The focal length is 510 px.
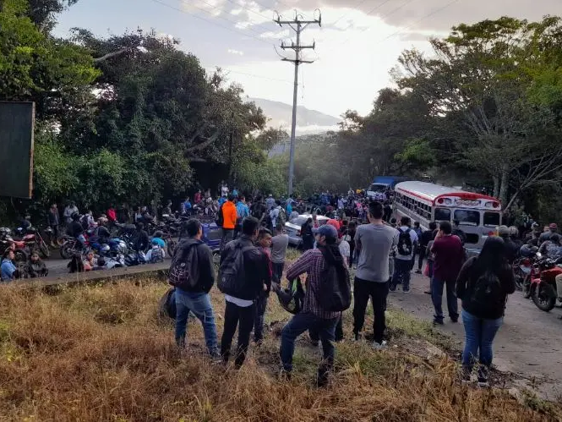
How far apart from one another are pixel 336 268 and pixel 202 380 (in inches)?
59.5

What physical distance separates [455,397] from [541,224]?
2436 cm

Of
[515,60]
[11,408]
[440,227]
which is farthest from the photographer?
[515,60]

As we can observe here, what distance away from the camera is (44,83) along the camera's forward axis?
698 inches

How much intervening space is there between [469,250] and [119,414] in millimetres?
14212

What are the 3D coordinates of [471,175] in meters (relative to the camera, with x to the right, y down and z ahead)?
(11.08, -2.07, 29.97)

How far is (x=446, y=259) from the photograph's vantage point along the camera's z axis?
26.1 feet

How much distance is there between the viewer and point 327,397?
4.03 meters

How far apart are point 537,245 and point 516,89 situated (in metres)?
10.7

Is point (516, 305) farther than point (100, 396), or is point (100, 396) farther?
point (516, 305)

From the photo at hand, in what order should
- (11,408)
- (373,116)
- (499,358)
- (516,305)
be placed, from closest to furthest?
(11,408), (499,358), (516,305), (373,116)

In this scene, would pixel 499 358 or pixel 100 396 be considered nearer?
pixel 100 396

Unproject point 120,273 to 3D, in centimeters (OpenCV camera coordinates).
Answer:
(-267, 104, 844)

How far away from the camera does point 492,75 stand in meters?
22.9

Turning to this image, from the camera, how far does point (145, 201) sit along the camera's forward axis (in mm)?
21959

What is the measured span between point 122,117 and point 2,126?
58.6 feet

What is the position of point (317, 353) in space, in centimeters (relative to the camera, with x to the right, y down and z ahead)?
(41, 161, 577)

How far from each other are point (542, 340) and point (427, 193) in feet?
36.6

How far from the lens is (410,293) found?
10.9 m

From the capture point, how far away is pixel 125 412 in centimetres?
377

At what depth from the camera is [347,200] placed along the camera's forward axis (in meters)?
30.7

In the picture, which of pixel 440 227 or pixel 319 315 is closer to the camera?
pixel 319 315

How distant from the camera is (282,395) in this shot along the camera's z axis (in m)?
4.04
